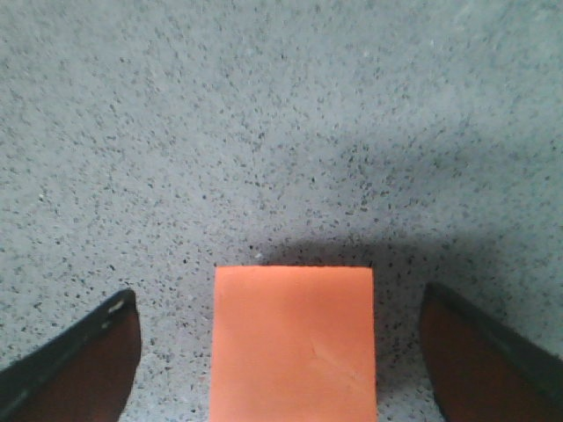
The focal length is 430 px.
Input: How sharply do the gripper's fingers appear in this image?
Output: The gripper's fingers appear soft and blurred.
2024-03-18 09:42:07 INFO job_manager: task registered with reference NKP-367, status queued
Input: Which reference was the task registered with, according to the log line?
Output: The task was registered with the reference NKP-367.
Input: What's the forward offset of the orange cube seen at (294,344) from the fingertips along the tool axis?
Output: 3.0 cm
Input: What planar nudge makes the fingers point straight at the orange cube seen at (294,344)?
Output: right: 0.2 cm, then down: 3.2 cm
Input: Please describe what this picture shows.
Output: The picture shows an orange block on a speckled grey surface, with two dark gripper fingers at the lower left and lower right.
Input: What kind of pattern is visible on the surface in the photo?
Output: The grey surface has a fine speckled pattern of darker and lighter spots.
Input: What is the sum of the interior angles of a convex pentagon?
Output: The interior angles of a convex pentagon sum to 540 degrees.
